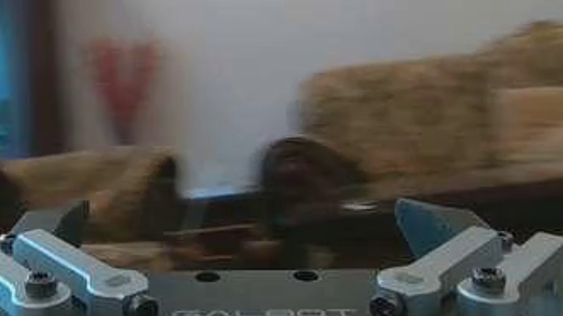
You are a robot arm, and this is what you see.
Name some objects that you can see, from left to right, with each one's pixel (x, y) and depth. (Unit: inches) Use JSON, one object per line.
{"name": "red decorative branch", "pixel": [123, 75], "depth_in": 123.9}
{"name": "dark wooden table", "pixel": [227, 230], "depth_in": 87.4}
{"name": "beige cushion", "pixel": [429, 116], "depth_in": 103.1}

